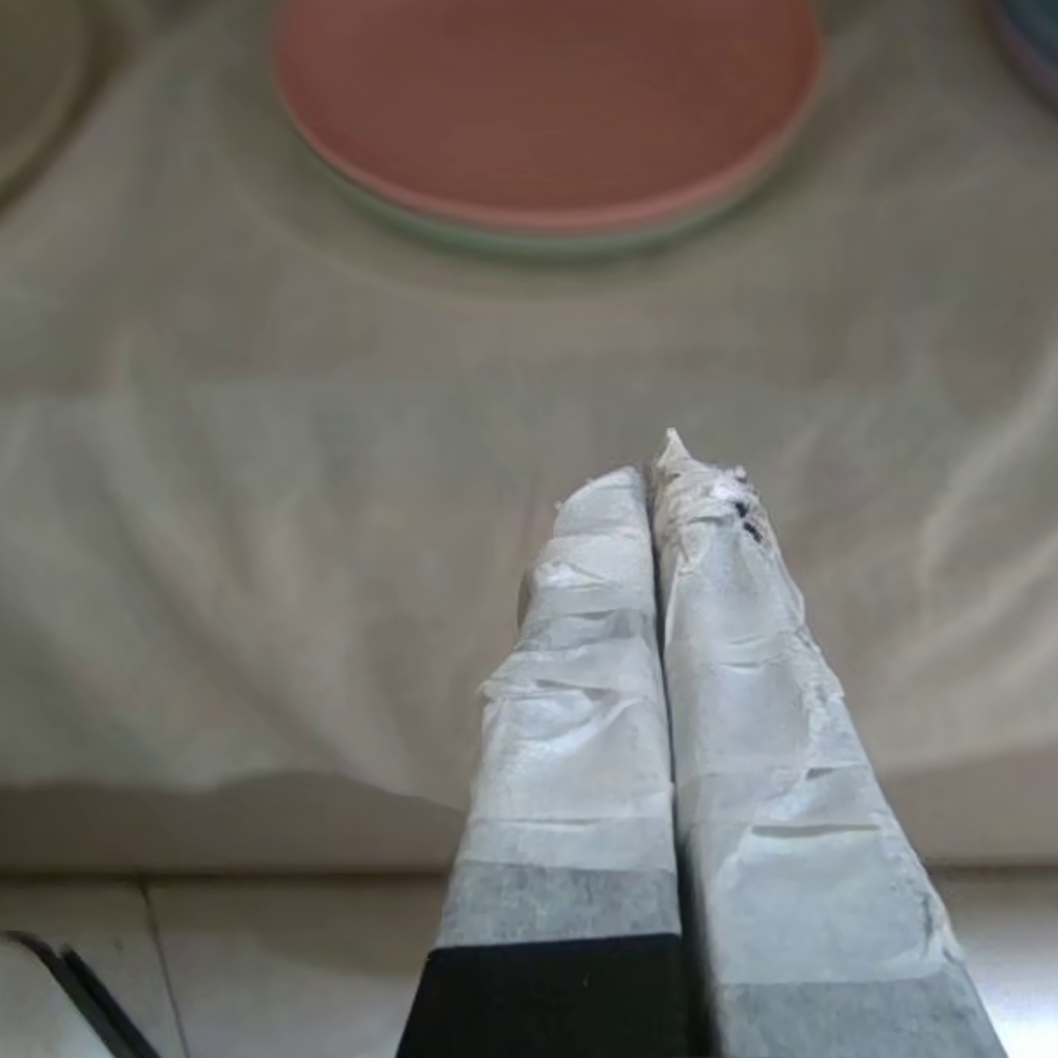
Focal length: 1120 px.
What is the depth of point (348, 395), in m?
0.367
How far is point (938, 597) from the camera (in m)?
0.426
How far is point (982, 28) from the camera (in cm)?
42.6
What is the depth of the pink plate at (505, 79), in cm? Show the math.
Physical size ~ 18.3 cm
Edges: (280, 79), (814, 79)
Apparent size = 814 - 280 = 534 px
Distance from the camera = focal length * physical size / apparent size = 1120 * 18.3 / 534 = 38.4 cm
